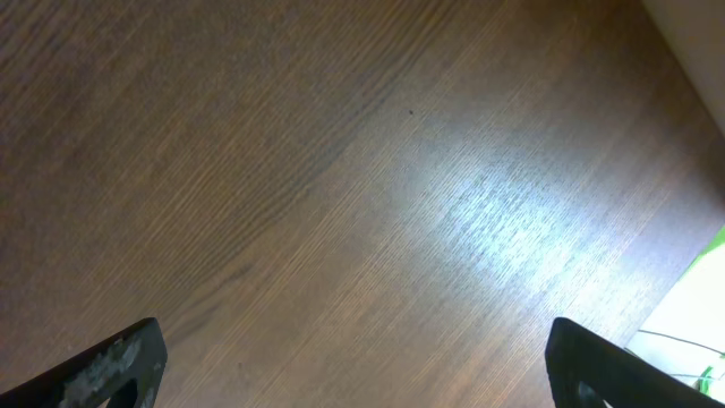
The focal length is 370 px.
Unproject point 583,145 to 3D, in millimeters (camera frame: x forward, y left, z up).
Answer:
(327, -201, 51)

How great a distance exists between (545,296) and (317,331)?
220mm

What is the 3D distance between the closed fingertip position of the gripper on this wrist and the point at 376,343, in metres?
0.23

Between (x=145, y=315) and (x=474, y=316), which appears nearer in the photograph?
(x=145, y=315)

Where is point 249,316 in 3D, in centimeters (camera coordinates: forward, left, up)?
(27.8, 8.3, -8.6)

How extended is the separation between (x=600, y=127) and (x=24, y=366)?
1.584 feet

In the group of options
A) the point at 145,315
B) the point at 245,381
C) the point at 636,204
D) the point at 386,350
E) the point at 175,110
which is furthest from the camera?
the point at 636,204

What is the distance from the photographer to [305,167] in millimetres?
266

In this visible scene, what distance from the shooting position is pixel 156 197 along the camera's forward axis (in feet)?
0.80

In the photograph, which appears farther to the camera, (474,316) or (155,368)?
(474,316)

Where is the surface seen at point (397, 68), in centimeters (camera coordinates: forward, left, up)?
(26.9, -2.8, 9.8)

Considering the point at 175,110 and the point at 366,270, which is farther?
the point at 366,270

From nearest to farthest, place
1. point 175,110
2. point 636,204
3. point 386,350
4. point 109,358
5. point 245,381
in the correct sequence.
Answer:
point 109,358 < point 175,110 < point 245,381 < point 386,350 < point 636,204

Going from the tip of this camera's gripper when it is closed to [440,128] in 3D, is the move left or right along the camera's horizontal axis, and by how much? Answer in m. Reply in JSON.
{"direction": "right", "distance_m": 0.063}

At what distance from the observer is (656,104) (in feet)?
1.11

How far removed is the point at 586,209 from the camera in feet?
1.12

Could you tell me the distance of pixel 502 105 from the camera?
0.30m

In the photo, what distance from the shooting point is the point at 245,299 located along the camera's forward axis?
274 mm

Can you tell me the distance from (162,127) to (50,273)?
0.394 ft

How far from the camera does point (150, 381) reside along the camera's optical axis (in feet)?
0.29

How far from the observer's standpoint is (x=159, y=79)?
0.23 meters

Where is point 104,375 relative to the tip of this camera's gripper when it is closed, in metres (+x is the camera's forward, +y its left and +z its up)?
(-0.023, 0.050, 0.001)

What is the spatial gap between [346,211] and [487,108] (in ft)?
0.46

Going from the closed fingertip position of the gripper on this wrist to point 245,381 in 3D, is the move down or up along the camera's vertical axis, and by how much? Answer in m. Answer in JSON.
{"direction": "down", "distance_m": 0.106}

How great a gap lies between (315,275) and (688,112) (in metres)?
0.38

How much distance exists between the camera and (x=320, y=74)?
25.6cm

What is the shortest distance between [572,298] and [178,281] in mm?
356
